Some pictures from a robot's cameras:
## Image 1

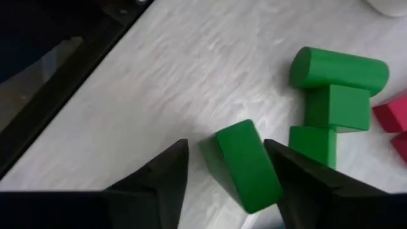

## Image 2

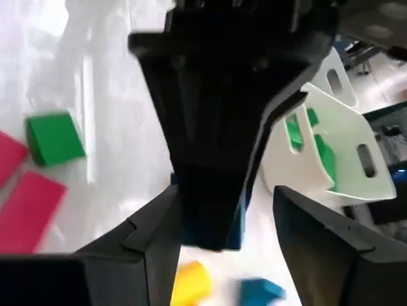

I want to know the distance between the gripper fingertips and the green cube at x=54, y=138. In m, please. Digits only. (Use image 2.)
0.143
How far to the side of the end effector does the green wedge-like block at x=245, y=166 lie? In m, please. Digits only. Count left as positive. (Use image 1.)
-0.003
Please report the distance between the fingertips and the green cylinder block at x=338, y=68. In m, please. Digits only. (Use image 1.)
0.108
